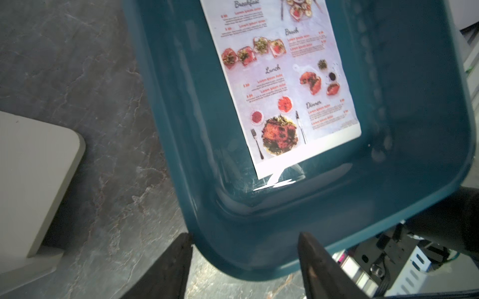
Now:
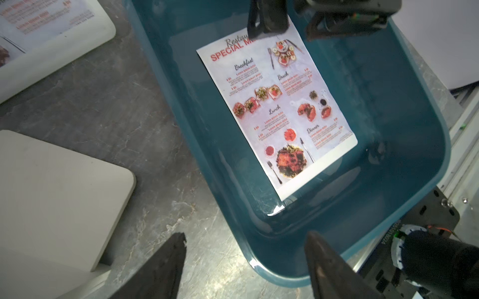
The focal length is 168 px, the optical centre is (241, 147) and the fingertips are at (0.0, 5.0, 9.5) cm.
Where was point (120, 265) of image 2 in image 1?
[77, 247]
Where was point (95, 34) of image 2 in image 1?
out of view
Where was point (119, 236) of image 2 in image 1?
[71, 213]
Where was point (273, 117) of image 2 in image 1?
[269, 78]
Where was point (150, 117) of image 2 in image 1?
[95, 62]
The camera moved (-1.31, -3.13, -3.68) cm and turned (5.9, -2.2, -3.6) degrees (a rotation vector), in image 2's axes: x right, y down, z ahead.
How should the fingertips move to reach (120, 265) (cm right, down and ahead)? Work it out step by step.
Same point in image 1: (77, 247)
Lens distortion: small
Without the rotation = (77, 247) rotated by (-5.9, 2.2, 3.6) degrees = (73, 257)
Parallax in x = 73 - 120 = -47 px
Pixels from centre = 73 - 241 = -168 px
Depth = (focal length * move right - pixels from centre * move ahead) / parallax = (168 * (-1.31) - (-168) * (-3.68)) / (-47) = (-220.08 - 618.24) / (-47) = -838.32 / (-47) = 17.8 cm
Right of the camera ~ -12.9 cm
Down from the camera ~ 11.7 cm
Offset = (right, down, depth) - fingertips = (-12.9, 11.7, 17.8) - (0.0, 5.0, 9.5) = (-12.9, 6.7, 8.3) cm
Between the fingers? no
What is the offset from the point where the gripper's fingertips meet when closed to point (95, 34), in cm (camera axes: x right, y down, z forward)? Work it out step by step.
Same point in image 1: out of view, so can't triangulate
Estimated depth ~ 19.3 cm
Right of the camera ~ -16.8 cm
Down from the camera ~ -12.2 cm
Offset = (right, down, depth) - fingertips = (-16.8, -12.2, 19.3) - (0.0, 5.0, 9.5) = (-16.8, -17.2, 9.8) cm
Between the fingers? no
